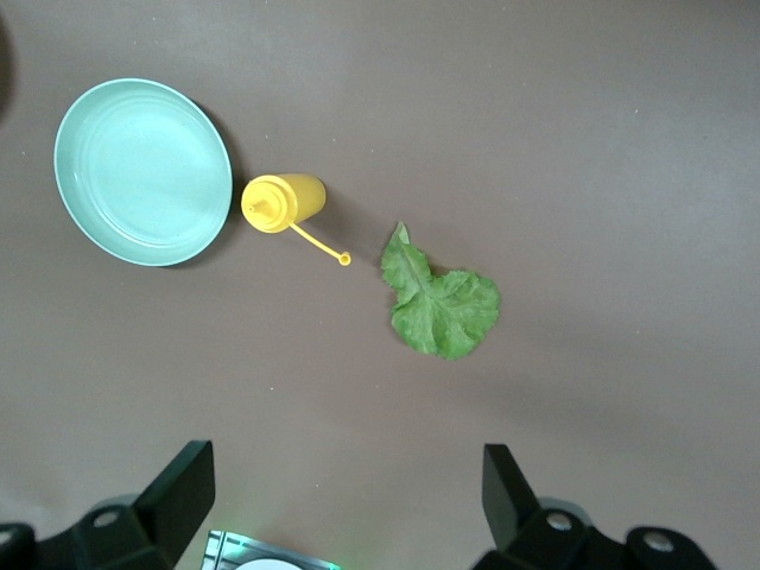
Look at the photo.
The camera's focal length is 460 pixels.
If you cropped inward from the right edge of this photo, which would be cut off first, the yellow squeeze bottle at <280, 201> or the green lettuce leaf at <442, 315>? the green lettuce leaf
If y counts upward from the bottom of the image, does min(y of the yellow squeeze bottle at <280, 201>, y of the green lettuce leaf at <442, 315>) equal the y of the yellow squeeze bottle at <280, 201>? no
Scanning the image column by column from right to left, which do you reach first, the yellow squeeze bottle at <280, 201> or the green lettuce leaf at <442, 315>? the green lettuce leaf
